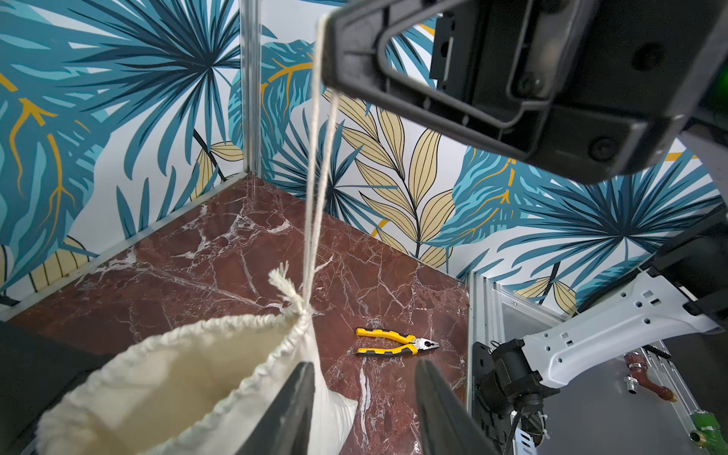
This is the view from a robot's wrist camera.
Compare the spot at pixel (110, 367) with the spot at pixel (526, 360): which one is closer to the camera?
spot at pixel (110, 367)
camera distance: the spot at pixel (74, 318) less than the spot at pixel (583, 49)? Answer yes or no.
no
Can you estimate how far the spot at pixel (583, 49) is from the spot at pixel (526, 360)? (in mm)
441
